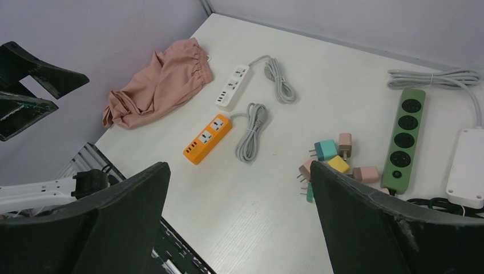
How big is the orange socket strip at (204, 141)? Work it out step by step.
Actual size ≈ 15.9 cm
Opposite edges: (188, 159), (227, 118)
Apparent size = √((227 − 188)² + (159 − 118)²) = 57 px
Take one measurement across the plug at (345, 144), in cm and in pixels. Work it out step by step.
Actual size ≈ 6.1 cm
Opposite edges: (345, 133), (345, 160)
Apparent size = 160 − 133 = 27 px
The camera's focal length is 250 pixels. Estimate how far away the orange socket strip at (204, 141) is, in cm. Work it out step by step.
Distance from the camera = focal length × actual size ÷ apparent size = 250 × 15.9 ÷ 57 = 69.7 cm
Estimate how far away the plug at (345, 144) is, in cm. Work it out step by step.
Distance from the camera = focal length × actual size ÷ apparent size = 250 × 6.1 ÷ 27 = 56.5 cm
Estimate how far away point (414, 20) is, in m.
0.57
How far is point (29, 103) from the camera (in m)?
0.31
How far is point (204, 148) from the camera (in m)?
0.69
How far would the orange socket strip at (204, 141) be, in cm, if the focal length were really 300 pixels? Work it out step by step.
Distance from the camera = focal length × actual size ÷ apparent size = 300 × 15.9 ÷ 57 = 83.7 cm
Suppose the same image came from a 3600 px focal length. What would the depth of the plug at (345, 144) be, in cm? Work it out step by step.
Distance from the camera = focal length × actual size ÷ apparent size = 3600 × 6.1 ÷ 27 = 813.3 cm
